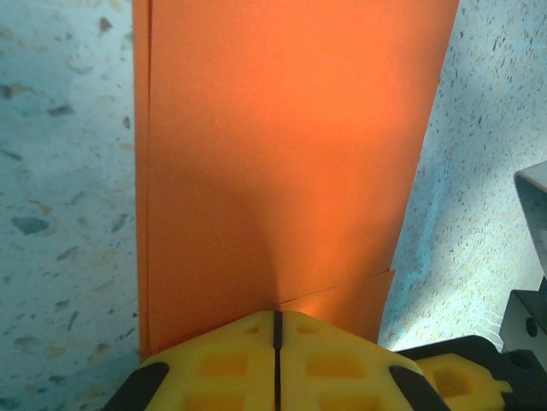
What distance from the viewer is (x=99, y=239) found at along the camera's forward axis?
0.057 meters

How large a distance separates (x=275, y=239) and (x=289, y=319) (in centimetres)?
2.0

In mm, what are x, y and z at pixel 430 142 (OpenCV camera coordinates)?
(60, -24, 127)

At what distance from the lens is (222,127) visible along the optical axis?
0.067 meters

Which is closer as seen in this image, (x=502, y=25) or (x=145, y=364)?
(x=145, y=364)

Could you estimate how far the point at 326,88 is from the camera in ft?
0.272

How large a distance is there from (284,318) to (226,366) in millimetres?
19

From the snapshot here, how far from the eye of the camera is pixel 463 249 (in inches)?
7.55

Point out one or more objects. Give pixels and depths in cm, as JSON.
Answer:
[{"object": "orange paper", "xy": [282, 153], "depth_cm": 7.9}]

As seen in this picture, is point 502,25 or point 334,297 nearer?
point 334,297

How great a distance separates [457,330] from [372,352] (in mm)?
211

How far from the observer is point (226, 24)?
0.061m

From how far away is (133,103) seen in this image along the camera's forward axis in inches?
2.14

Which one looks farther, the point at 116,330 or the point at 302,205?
the point at 302,205

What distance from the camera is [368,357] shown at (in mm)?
65

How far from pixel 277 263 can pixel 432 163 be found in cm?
8.4

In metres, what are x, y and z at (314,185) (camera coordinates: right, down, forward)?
(0.011, -0.005, 0.090)

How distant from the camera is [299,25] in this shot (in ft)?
0.236
